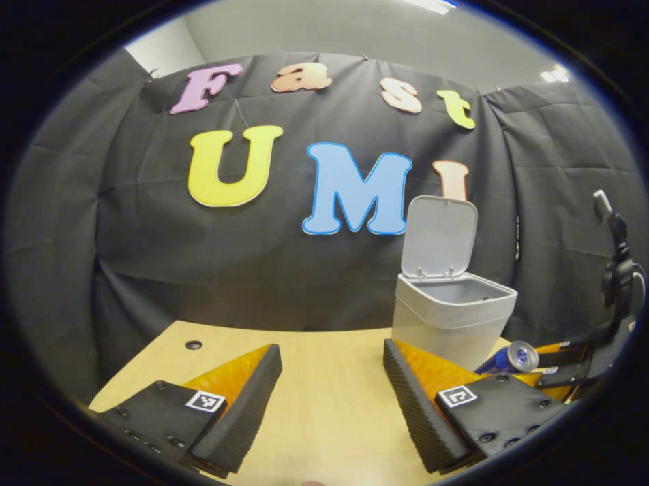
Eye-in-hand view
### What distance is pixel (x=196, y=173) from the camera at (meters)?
0.63 m

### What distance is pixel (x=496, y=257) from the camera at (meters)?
0.87 m

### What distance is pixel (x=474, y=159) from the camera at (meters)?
0.85 m

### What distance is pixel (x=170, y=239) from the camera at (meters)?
0.64 m

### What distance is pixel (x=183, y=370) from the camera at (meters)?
0.42 m

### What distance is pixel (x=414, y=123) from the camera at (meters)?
0.78 m

